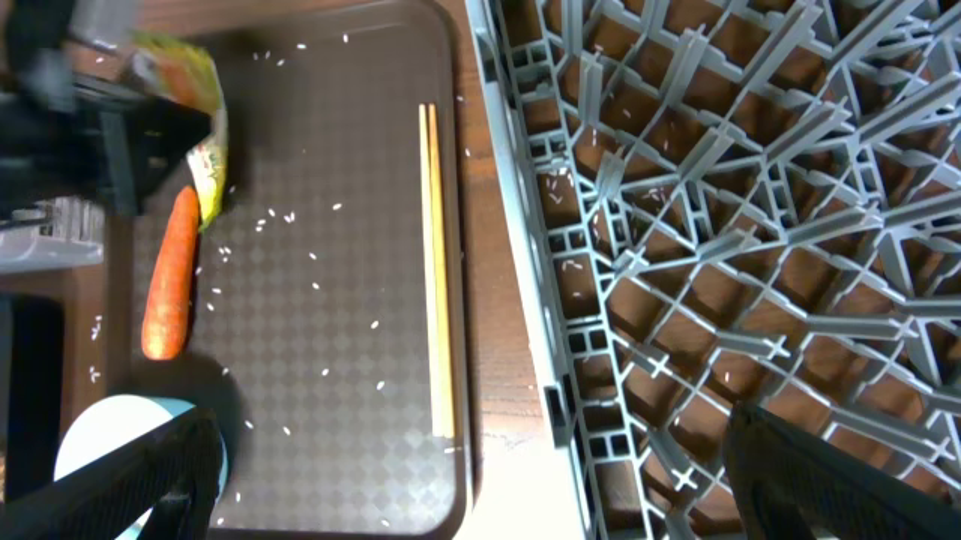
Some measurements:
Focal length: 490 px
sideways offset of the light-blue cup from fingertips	Left: 0.252 m
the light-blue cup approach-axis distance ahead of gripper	0.194 m
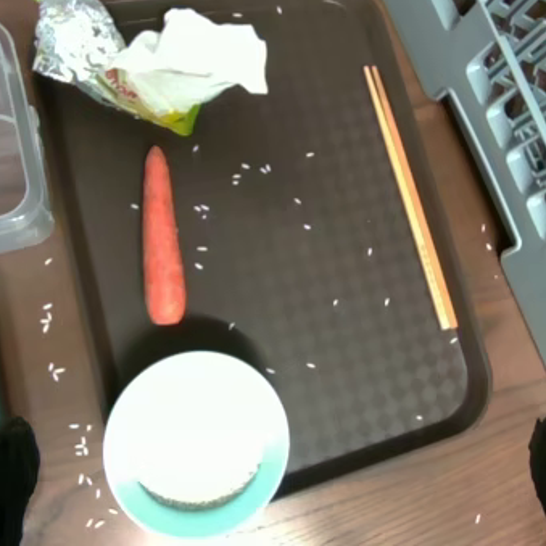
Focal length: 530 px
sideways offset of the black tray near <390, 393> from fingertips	Right: 0.084 m
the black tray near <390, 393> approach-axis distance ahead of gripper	0.258 m
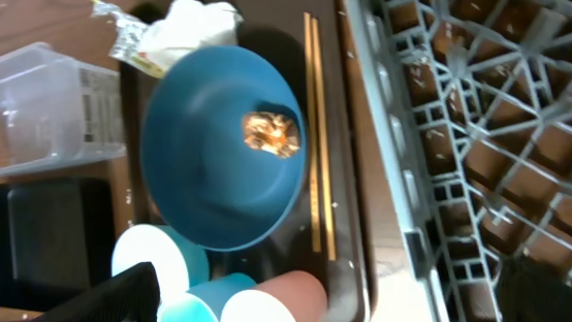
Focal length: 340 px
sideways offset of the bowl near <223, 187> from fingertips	Left: 0.120 m
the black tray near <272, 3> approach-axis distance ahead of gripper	0.322 m
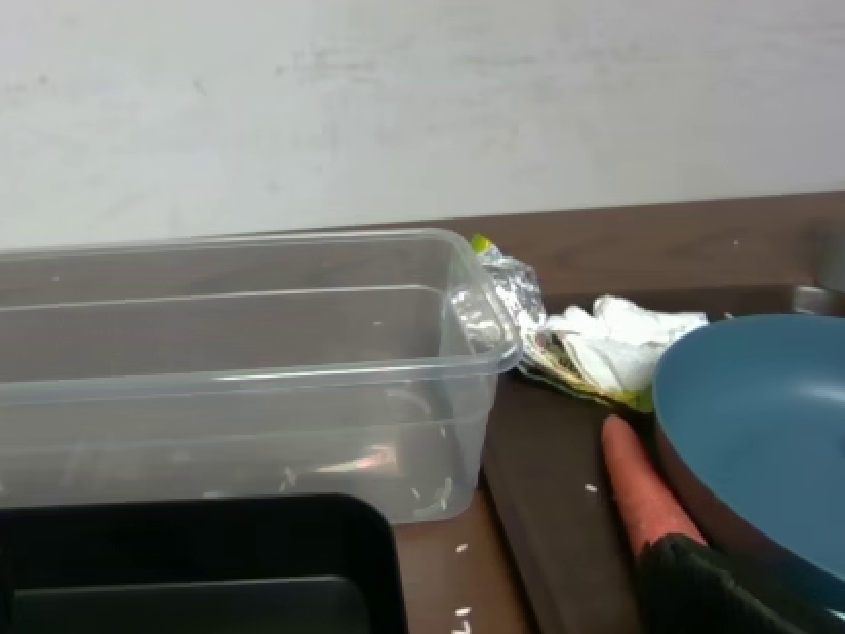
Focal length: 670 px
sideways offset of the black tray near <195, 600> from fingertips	Left: 0.054 m
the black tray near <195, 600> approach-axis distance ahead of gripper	0.130 m
